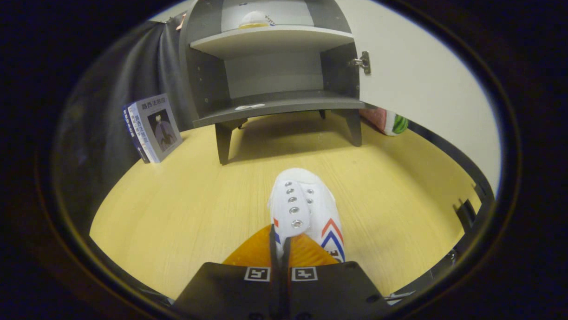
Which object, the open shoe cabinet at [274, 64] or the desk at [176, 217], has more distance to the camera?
Looks like the open shoe cabinet.
